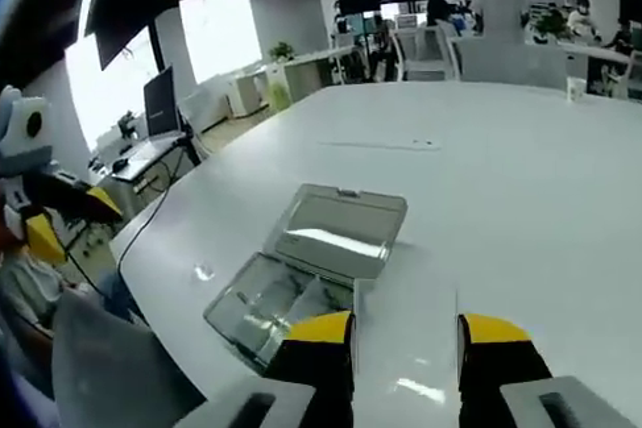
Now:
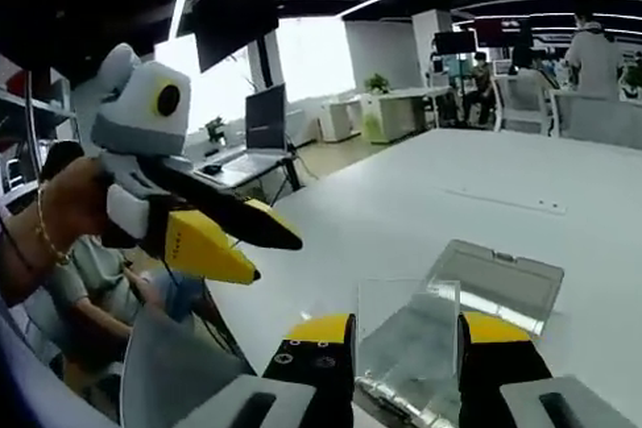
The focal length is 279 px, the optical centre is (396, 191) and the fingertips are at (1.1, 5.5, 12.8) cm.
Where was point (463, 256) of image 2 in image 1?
[312, 198]
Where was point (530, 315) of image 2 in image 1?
[375, 244]
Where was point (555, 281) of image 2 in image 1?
[398, 211]
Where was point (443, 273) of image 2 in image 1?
[296, 218]
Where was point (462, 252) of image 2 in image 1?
[311, 194]
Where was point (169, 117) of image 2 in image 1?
[37, 137]
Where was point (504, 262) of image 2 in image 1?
[348, 199]
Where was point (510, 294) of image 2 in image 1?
[353, 228]
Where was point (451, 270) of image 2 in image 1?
[303, 214]
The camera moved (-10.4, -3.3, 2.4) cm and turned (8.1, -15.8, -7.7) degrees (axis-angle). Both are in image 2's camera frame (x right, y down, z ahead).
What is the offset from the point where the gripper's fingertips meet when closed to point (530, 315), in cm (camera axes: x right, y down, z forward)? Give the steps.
Match in image 1: (375, 244)
Lens distortion: too large to triangulate
Depth by eye ≈ 25.8 cm
Right of the camera ≈ 14.7 cm
Down from the camera ≈ 13.5 cm
From the fingertips = (right, down, depth) - fingertips = (14.7, 13.5, 25.8) - (1.1, 5.5, 12.8) = (13.6, 8.0, 13.0) cm
Between the fingers? no
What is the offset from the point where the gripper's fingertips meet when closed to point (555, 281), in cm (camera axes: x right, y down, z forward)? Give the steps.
Match in image 1: (398, 211)
Lens distortion: too large to triangulate
Depth by eye ≈ 27.7 cm
Right of the camera ≈ 18.7 cm
Down from the camera ≈ 10.5 cm
From the fingertips = (right, down, depth) - fingertips = (18.7, 10.5, 27.7) - (1.1, 5.5, 12.8) = (17.6, 5.0, 14.9) cm
Between the fingers? no
